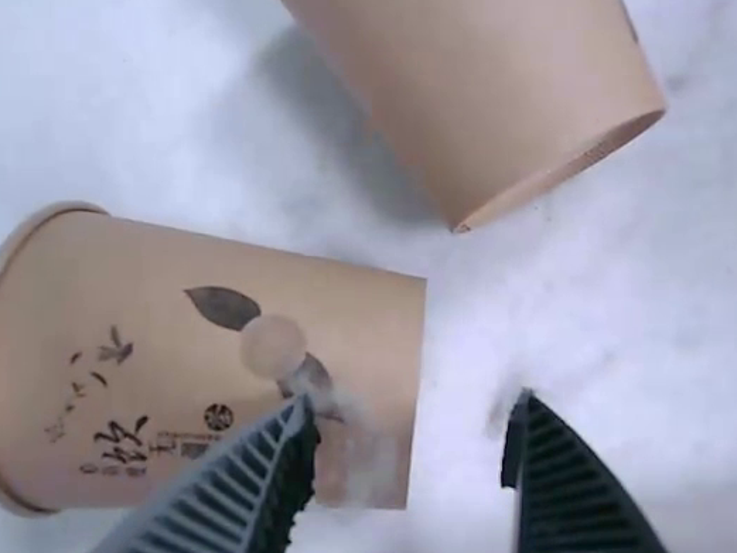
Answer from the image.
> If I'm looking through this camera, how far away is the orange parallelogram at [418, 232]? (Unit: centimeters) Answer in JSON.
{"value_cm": null}
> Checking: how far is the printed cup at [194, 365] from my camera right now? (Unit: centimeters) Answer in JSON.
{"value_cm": 12.9}
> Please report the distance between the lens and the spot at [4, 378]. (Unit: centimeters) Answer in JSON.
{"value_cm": 12.7}
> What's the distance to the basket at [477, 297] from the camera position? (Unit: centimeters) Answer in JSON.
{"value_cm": null}
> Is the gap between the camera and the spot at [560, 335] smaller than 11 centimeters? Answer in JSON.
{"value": false}
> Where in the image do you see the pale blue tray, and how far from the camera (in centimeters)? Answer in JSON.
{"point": null, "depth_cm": null}
